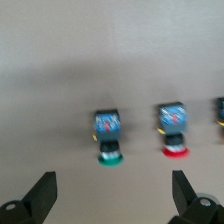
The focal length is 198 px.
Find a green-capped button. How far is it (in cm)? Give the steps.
Pixel: (108, 137)
Opposite edges: (105, 109), (109, 167)
Size in the image = √((109 − 105)² + (167 − 109)²) = 58 px
Physical size ≈ 8.2 cm
Depth = focal length × physical size ÷ size in the image = 198 × 8.2 ÷ 58 = 28.0 cm
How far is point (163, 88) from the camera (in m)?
0.284
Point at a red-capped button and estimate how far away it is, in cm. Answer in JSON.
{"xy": [173, 130], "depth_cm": 27.0}
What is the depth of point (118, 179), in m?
0.323
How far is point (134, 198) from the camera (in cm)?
33.4
